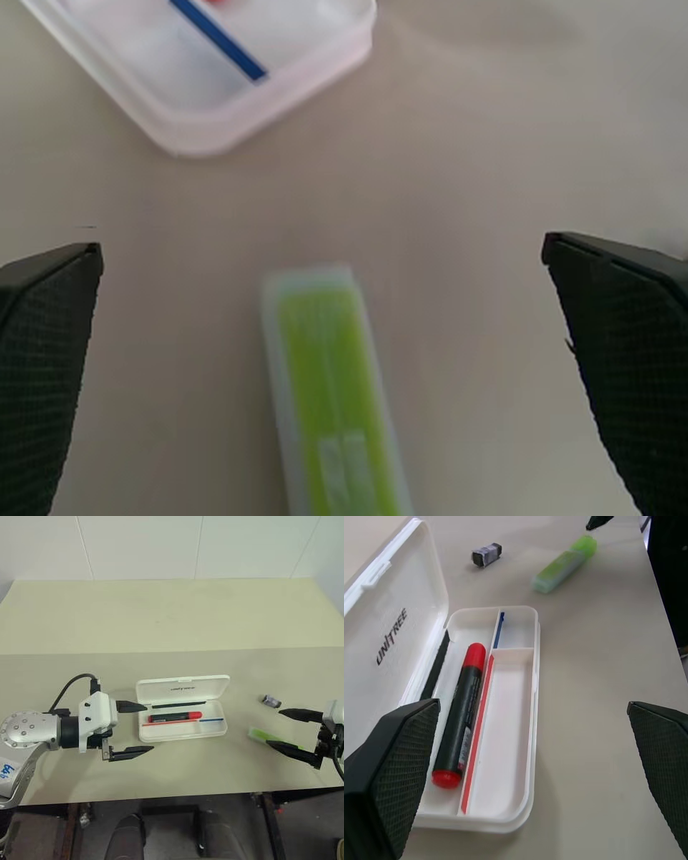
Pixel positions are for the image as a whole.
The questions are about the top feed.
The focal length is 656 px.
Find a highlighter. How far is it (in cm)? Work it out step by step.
Location: (342, 441)
Edge pixels: (282, 447), (393, 431)
Size in the image = √((393 − 282)² + (447 − 431)²) = 112 px
True size ≈ 2.7 cm
Depth = focal length × true size / size in the image = 656 × 2.7 / 112 = 15.8 cm
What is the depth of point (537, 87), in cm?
21.2
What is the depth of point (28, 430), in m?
0.071
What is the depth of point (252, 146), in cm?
20.2
